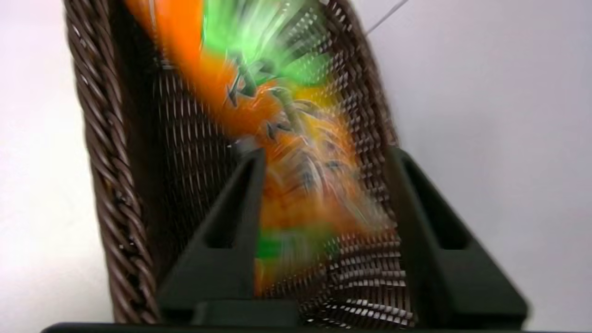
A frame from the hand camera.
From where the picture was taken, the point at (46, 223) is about 20.0 centimetres away.
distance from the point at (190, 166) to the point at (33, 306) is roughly 13.1 centimetres
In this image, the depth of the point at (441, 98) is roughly 42.0 centimetres.
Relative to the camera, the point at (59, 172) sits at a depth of 21.2 centimetres.
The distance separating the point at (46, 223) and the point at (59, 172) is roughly 3.6 centimetres.
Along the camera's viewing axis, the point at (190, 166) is 24.5 centimetres out.
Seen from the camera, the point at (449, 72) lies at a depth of 42.6 centimetres.
